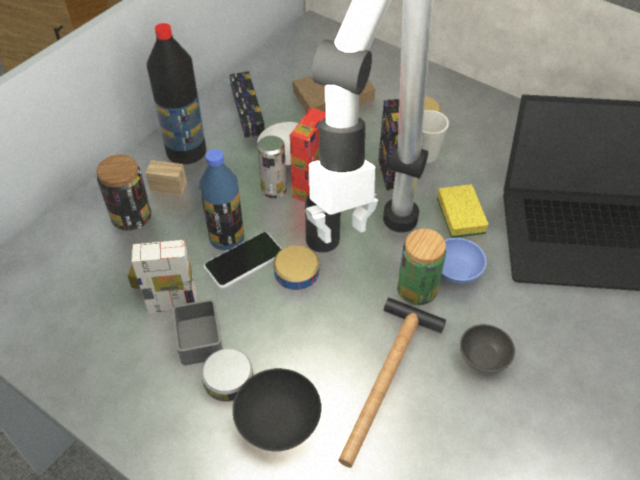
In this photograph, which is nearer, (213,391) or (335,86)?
(335,86)

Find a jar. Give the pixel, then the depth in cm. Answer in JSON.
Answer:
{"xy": [123, 192], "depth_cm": 132.7}

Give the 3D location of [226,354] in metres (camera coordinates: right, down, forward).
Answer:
(-0.157, 0.192, 1.200)

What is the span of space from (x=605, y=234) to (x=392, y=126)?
0.469 metres

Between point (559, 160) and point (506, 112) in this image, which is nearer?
point (559, 160)

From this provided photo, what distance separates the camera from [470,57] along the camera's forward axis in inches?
66.39

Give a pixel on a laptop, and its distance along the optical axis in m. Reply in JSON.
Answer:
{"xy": [575, 193], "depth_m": 1.462}

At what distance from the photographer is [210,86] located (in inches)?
69.07

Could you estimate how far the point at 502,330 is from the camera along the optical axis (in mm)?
1235

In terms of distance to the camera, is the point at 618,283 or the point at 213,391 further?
the point at 618,283

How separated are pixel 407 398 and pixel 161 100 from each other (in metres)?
0.736

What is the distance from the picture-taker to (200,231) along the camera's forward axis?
1415 millimetres

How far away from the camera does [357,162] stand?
0.905 metres

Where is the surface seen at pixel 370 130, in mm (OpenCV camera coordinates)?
(113, -245, 1604)

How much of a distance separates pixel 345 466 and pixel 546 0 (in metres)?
1.018

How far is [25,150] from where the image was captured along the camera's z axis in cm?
136.3

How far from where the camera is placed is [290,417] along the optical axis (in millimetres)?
1162

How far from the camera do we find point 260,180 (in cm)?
145.0

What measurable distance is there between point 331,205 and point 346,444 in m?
0.415
